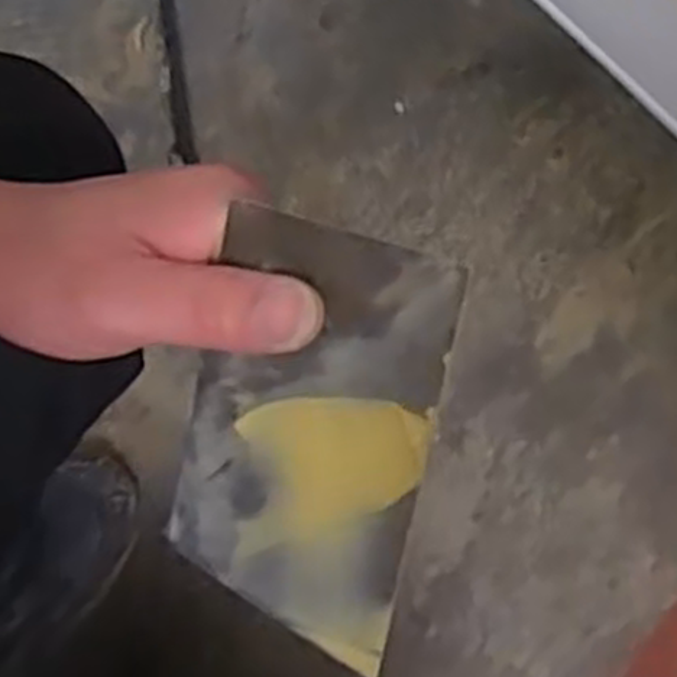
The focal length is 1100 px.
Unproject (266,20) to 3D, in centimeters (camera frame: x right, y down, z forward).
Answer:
(-5.8, -25.1, 86.4)

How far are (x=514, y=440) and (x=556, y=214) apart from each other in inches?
6.36

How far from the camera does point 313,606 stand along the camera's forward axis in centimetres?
35.3

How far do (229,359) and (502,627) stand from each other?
42.2 cm

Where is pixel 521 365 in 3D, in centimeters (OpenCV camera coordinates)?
(12.5, 1.8, 75.2)

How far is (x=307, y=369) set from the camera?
13.14 inches

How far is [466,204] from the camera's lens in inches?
30.91

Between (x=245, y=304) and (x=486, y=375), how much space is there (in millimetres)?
456

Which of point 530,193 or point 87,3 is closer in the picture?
point 530,193

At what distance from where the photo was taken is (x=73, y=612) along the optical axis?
0.744m

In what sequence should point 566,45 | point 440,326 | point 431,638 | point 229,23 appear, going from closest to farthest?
point 440,326, point 431,638, point 566,45, point 229,23

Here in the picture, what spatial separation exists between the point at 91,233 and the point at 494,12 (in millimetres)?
553

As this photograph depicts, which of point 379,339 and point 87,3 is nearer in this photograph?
point 379,339

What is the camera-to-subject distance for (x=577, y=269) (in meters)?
0.761

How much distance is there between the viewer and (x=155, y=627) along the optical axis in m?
0.740

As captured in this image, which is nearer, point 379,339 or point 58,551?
point 379,339

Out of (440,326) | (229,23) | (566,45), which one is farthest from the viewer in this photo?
(229,23)

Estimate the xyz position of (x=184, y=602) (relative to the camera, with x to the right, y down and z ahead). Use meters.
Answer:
(-0.091, 0.160, 0.743)

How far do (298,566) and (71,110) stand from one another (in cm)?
23.6

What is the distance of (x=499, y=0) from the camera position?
809mm

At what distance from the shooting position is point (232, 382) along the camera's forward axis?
344 millimetres

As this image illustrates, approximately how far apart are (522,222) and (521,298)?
0.056 metres

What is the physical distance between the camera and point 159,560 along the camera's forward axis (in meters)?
0.756
